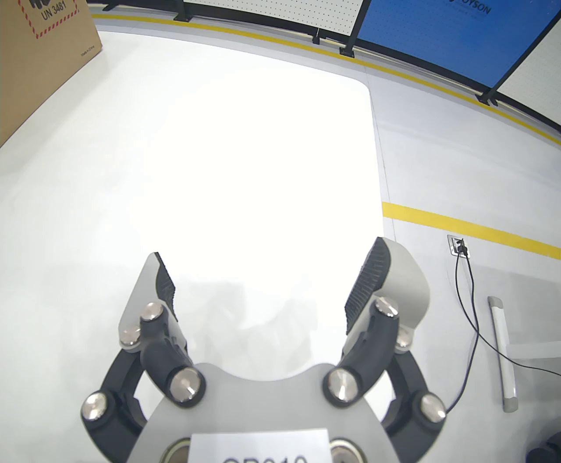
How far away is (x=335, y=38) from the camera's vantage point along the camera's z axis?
5.814 feet

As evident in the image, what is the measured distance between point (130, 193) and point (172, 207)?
0.159 ft

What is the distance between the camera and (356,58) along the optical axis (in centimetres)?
177.7

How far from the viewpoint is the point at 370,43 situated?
174.2 cm

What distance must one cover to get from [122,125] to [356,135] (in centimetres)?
32.1

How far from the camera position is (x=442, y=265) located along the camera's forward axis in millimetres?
1070

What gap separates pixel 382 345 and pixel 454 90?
8.833 ft

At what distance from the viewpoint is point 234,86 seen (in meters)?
0.322

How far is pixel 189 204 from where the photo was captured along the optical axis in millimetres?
224

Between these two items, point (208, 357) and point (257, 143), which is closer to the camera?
point (208, 357)

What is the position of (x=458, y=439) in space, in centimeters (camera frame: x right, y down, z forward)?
(70.5, 80.6, 72.8)

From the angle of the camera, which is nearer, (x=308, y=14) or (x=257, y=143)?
(x=257, y=143)

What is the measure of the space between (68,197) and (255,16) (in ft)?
7.785

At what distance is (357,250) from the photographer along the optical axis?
0.229m

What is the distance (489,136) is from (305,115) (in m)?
2.180

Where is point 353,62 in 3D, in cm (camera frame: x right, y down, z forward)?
(66.2, -144.8, 174.0)

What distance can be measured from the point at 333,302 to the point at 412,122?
1789mm

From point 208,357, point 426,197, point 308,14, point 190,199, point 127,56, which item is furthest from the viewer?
point 308,14

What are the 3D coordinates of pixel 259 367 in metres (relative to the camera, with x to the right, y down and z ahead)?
(-0.014, 0.107, 0.165)

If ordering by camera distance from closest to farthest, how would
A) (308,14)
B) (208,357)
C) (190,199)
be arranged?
(208,357) < (190,199) < (308,14)

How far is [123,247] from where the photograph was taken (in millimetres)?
195

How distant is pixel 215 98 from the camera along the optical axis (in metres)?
0.305

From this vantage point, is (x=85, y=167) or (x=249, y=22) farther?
(x=249, y=22)
